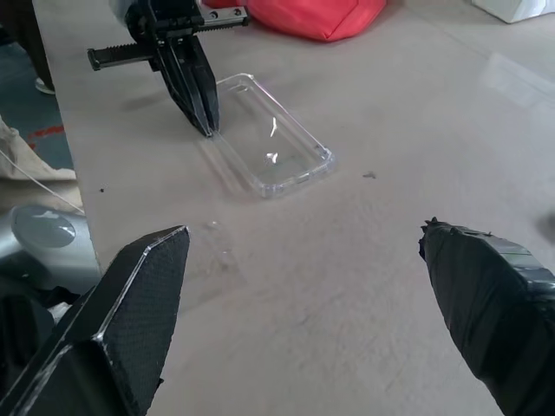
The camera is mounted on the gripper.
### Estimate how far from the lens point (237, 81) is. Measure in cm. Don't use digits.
Twenty-nine centimetres.

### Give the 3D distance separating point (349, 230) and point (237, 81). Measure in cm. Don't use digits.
Seventeen centimetres.

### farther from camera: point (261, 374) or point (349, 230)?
Point (349, 230).

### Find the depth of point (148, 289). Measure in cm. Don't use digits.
Seven centimetres.

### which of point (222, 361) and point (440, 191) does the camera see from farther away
Point (440, 191).

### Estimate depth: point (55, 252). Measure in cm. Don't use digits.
Thirty-four centimetres.

